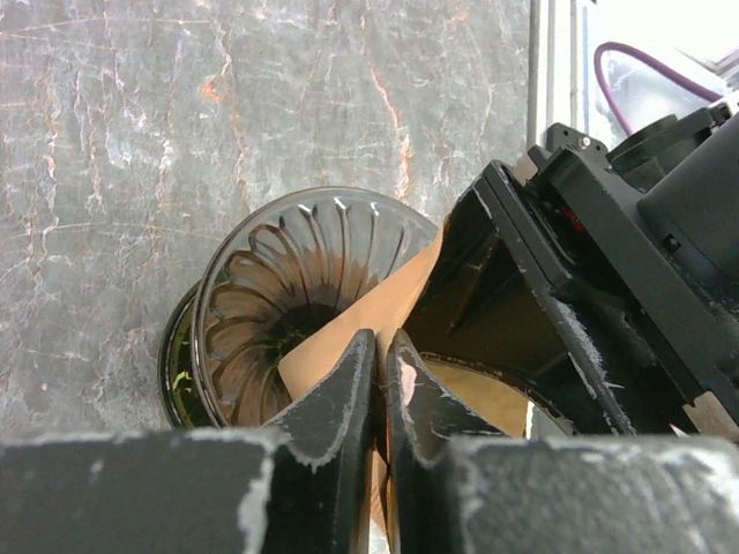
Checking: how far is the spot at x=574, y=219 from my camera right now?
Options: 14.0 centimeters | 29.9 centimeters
14.0 centimeters
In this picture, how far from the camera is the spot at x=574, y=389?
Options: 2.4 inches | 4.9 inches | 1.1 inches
4.9 inches
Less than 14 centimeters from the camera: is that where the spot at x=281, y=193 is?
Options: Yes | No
No
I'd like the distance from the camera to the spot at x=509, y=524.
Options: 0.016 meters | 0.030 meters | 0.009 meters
0.030 meters
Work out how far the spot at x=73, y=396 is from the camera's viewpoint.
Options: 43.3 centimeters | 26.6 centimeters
26.6 centimeters
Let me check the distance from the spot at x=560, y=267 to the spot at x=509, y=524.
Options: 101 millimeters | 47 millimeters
101 millimeters
